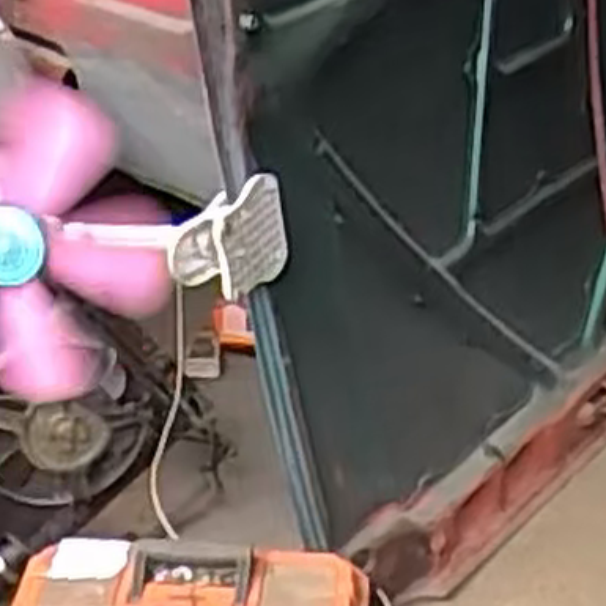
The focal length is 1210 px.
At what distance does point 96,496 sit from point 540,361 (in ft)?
2.31

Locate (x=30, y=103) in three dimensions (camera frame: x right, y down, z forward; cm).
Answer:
(-28.8, -21.2, 131.4)

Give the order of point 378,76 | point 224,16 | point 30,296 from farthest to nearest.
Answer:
point 378,76 > point 30,296 > point 224,16

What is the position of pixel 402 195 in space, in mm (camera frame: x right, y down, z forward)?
(131, -140, 1592)

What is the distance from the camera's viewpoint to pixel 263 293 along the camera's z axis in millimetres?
1327

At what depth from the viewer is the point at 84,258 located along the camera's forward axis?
4.002ft

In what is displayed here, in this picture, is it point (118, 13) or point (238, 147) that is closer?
point (238, 147)

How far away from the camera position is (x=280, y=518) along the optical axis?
1.76 meters

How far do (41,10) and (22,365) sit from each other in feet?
1.80

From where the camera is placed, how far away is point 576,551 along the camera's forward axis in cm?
173.2

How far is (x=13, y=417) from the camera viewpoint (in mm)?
1457

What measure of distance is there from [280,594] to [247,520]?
0.40 m

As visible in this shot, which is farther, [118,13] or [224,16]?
[118,13]

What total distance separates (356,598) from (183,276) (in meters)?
0.42

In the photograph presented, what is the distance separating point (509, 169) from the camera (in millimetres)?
1739

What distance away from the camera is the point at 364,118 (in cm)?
155.1

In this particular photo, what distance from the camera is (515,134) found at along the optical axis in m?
1.74

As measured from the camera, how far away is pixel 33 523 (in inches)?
60.89

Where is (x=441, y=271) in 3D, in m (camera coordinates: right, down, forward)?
(0.185, -0.042, 1.608)

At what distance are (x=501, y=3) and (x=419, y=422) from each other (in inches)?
23.02

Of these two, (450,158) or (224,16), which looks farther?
(450,158)

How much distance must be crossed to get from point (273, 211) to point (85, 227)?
0.639ft

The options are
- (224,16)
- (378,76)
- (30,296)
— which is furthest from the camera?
(378,76)
